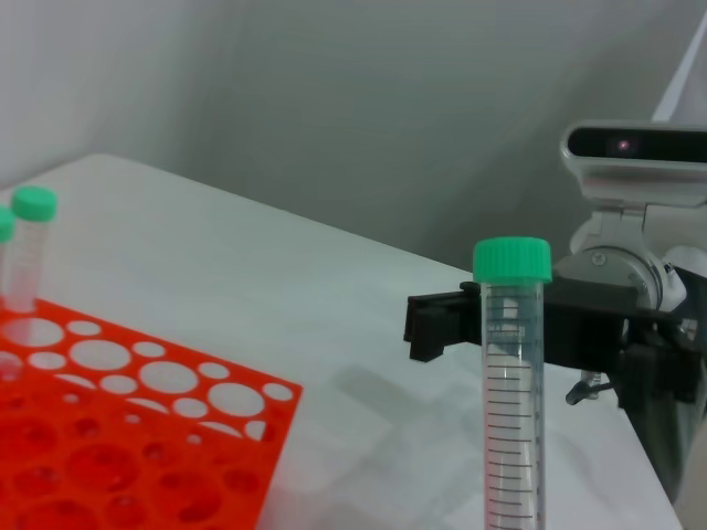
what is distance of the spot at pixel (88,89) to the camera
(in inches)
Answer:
The spot at pixel (88,89) sits about 26.7 in away.
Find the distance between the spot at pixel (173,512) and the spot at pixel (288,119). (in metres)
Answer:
roughly 0.746 m
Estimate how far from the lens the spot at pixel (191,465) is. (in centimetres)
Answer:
It's about 30.5 cm away.
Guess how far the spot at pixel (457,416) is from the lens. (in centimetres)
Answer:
Depth: 49.4 cm.
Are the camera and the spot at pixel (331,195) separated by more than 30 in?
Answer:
Yes
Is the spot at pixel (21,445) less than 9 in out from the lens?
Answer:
No
